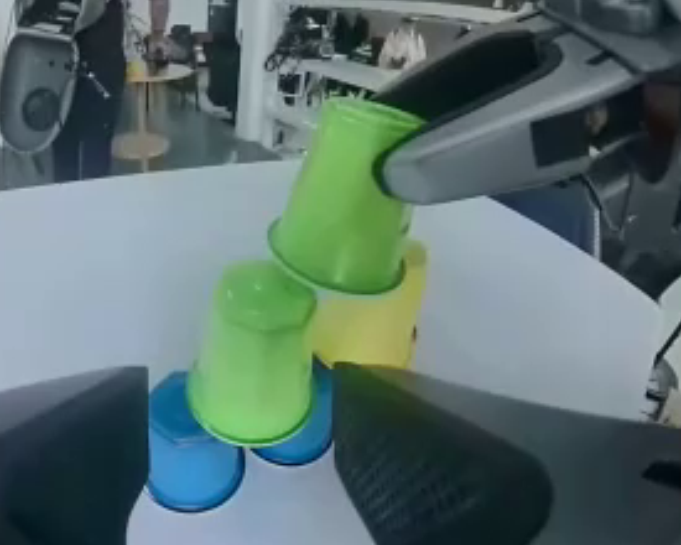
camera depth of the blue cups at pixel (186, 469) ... 21.3 cm.
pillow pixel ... No pillow visible.
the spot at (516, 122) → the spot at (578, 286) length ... 50.9 cm.
